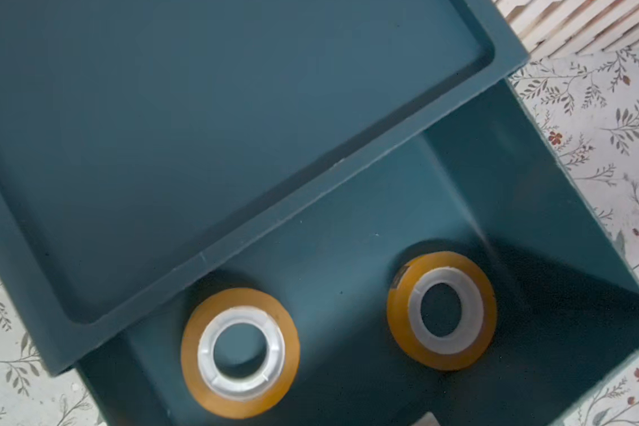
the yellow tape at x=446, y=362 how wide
about 5.8 centimeters

